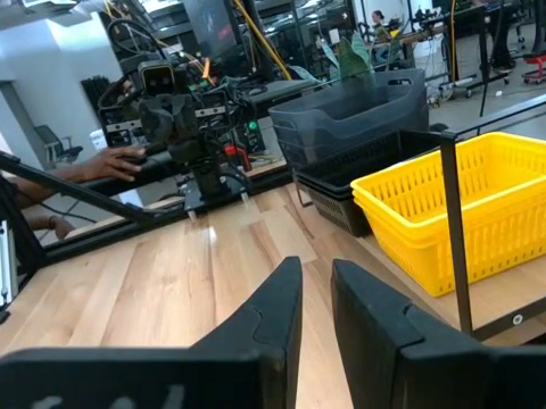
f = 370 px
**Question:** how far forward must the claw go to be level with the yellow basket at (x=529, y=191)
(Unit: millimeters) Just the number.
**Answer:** 174

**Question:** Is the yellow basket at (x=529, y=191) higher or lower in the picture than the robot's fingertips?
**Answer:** higher

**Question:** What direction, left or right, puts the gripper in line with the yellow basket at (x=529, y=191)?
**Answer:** right

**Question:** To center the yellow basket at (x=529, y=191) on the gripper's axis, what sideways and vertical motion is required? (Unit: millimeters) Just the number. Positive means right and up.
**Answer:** (177, -33)

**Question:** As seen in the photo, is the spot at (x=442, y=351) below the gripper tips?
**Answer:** yes

